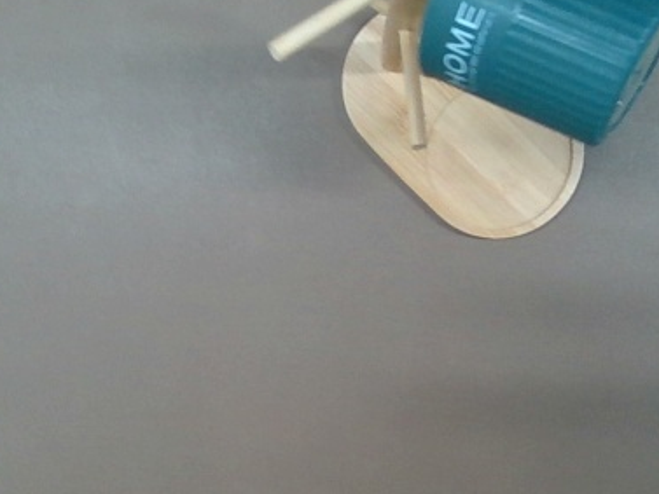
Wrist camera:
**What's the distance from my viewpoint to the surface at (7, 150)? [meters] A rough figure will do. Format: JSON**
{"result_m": 0.59}

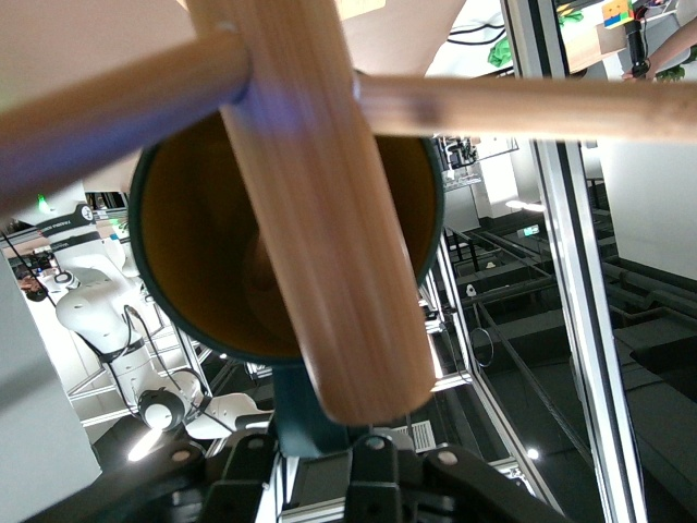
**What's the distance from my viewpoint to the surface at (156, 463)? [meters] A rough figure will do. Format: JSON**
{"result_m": 0.11}

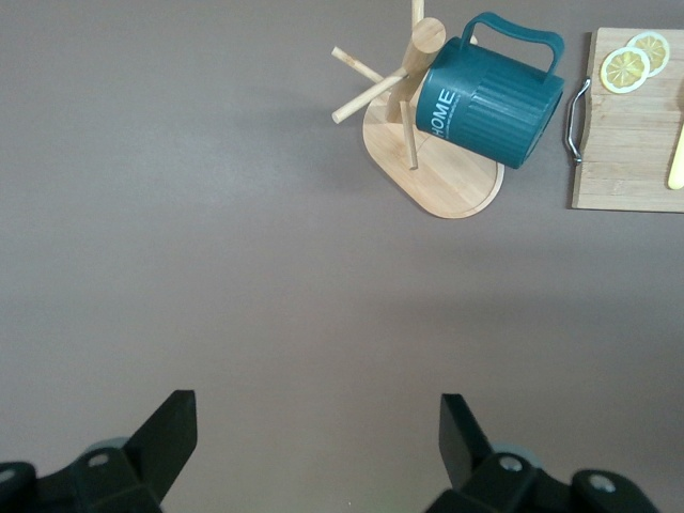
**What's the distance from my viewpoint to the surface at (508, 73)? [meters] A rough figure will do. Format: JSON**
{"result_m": 0.32}

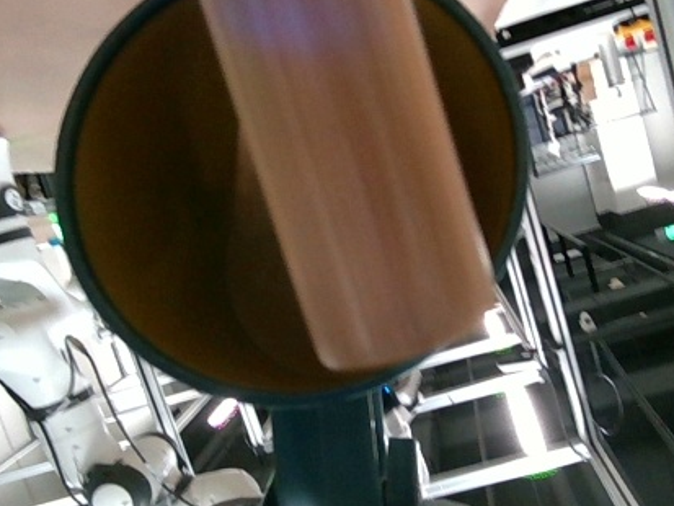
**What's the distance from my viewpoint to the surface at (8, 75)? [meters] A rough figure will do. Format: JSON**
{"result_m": 0.86}

